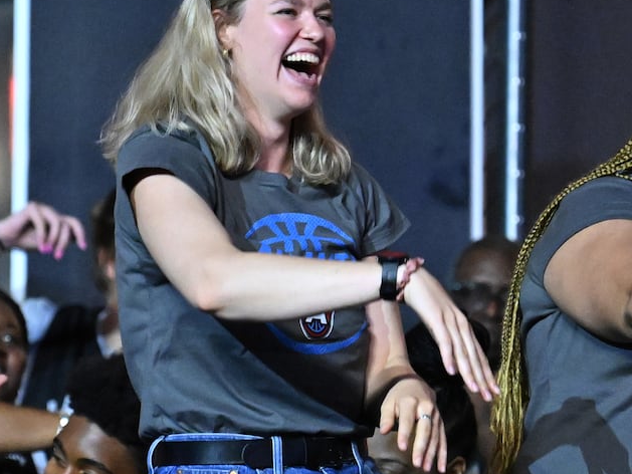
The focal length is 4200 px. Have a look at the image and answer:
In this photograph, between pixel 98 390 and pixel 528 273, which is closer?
pixel 528 273

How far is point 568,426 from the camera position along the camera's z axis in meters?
7.26

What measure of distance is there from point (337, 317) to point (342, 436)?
194mm

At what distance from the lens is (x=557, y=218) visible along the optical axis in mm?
7496

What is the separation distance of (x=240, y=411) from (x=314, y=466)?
17 cm

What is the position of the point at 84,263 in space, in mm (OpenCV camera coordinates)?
(-678, 78, 12356)

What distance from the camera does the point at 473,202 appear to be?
1263cm

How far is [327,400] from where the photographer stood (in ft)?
22.4

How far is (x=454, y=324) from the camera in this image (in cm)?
627

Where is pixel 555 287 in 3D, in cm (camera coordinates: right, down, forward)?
(41, 9, 728)

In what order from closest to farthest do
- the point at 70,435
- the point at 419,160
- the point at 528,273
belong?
the point at 528,273 → the point at 70,435 → the point at 419,160

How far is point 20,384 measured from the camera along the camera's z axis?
11196 millimetres

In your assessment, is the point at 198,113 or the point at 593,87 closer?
the point at 198,113

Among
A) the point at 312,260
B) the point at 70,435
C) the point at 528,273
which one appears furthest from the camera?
the point at 70,435

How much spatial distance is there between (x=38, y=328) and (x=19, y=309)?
0.64 meters

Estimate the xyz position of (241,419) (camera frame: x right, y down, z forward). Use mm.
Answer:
(-118, 288, 6647)

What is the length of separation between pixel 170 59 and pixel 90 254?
505cm

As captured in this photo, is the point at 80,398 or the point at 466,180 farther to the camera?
the point at 466,180

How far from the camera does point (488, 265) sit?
11.7 metres

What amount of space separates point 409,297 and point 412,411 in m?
0.20

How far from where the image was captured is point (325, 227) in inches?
273

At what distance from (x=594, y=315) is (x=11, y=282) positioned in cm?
563

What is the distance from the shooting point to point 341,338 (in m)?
6.87
